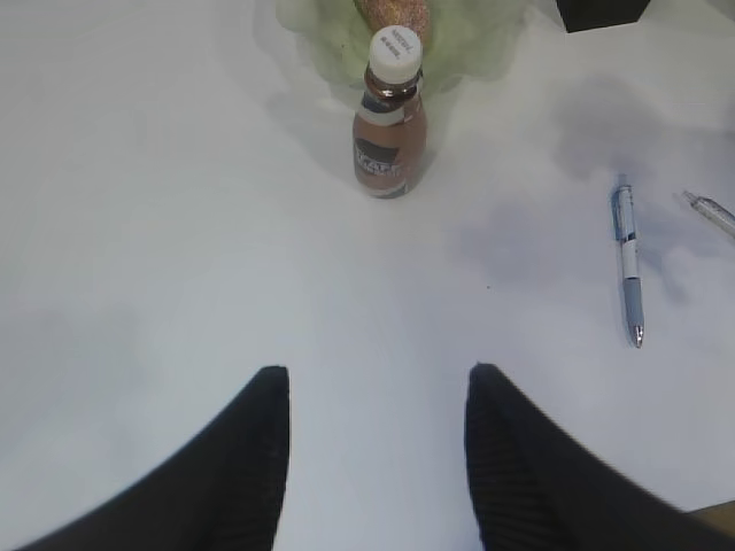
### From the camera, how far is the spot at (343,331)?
about 452 millimeters

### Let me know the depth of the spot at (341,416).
about 431 millimeters

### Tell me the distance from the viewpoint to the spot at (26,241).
about 477 millimeters

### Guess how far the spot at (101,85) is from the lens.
about 526 millimeters

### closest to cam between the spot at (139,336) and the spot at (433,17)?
the spot at (139,336)

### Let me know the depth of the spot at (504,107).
about 520 millimeters

